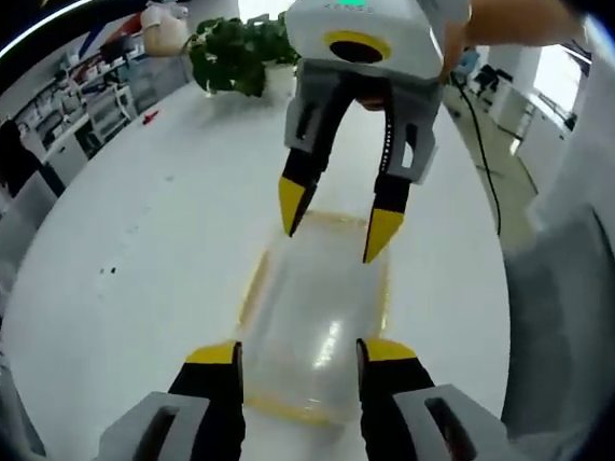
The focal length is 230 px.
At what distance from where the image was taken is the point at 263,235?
30.1 centimetres

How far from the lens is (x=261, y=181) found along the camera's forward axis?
36.6 cm

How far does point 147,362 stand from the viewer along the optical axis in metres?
0.194

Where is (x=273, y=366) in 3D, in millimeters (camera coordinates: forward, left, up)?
(202, 34, -139)

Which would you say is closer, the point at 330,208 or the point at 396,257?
the point at 396,257

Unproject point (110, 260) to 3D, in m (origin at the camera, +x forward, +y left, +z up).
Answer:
(0.284, 0.341, -0.049)

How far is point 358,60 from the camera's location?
3.55 inches

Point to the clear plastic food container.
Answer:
(311,321)

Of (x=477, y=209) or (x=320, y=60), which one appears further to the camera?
(x=477, y=209)

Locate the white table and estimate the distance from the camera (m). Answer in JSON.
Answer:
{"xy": [155, 246], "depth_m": 0.297}

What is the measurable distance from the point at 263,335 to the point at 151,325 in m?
0.153

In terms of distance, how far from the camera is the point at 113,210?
357 mm

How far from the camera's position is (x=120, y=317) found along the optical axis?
226mm

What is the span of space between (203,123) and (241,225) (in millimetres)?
415

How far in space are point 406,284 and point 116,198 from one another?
57.9 centimetres

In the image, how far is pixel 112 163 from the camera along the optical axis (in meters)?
0.489

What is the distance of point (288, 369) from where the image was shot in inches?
7.87

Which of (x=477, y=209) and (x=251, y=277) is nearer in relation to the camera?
(x=251, y=277)

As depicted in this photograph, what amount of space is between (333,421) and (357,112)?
607mm
